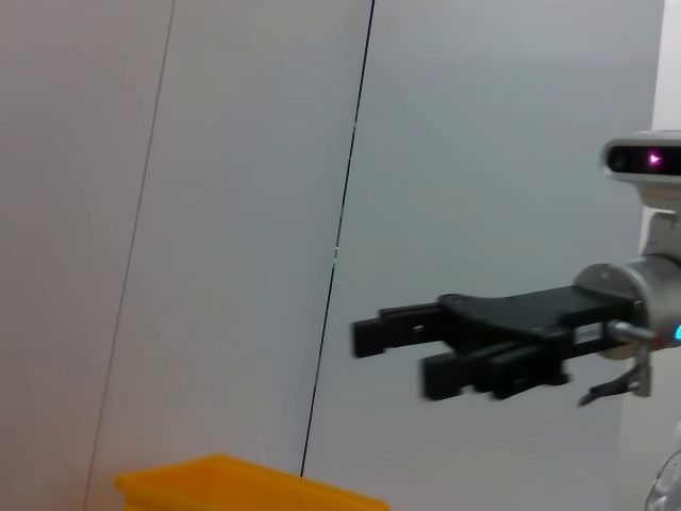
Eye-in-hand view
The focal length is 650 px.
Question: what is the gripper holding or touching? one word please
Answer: nothing

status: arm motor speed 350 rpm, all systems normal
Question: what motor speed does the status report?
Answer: the arm motor speed is 350 rpm.

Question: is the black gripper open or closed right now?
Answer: it's open, with a gap between its fingers.

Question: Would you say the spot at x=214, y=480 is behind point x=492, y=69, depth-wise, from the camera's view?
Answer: no

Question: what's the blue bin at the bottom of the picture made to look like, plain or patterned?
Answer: it's not blue, it's yellow-orange and plain

